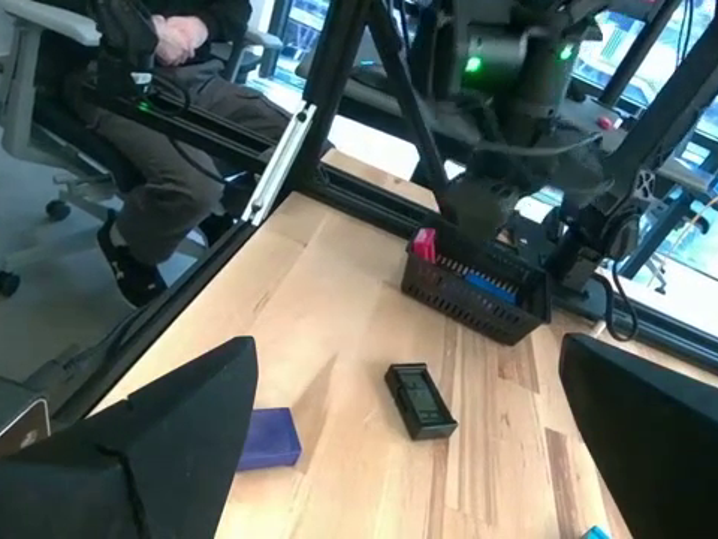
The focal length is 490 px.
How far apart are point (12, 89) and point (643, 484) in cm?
141.0

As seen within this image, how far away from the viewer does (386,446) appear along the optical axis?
346 mm

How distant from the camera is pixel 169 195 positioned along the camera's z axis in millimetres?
1007

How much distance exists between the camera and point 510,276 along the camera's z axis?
563 mm

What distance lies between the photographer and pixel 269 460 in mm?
296

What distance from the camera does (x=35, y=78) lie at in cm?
112.4

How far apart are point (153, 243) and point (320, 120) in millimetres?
782

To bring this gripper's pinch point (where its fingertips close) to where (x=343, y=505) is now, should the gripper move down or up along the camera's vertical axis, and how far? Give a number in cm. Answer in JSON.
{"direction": "down", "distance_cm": 12.8}

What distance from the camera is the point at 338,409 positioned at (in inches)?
14.13

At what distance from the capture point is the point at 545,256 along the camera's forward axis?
0.63 meters

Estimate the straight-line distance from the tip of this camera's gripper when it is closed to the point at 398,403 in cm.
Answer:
28.3

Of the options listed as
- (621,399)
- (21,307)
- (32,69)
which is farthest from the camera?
(21,307)

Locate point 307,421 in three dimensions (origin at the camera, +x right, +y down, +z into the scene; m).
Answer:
(-0.036, 0.106, 0.341)

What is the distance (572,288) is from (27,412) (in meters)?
0.57

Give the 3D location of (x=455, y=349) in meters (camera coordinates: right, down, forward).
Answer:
(0.093, 0.077, 0.465)

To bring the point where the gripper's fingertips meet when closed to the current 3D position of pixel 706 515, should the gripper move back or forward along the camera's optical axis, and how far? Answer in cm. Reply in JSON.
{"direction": "back", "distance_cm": 4.3}

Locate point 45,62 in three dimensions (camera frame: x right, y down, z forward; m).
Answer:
(-0.715, -0.473, 1.117)

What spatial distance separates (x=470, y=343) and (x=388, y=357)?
10.3 centimetres

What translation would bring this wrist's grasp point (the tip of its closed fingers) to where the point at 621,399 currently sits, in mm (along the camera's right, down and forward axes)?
(32, 5, -25)

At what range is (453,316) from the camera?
497 millimetres

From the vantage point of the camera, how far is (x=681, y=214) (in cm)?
239.3

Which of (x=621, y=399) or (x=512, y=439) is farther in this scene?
(x=512, y=439)

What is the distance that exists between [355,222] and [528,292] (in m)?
0.22

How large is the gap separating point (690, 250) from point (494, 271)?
11.526ft

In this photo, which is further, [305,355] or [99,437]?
[305,355]

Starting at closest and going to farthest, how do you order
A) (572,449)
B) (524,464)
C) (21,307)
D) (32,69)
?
(524,464), (572,449), (32,69), (21,307)

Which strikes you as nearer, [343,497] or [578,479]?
[343,497]
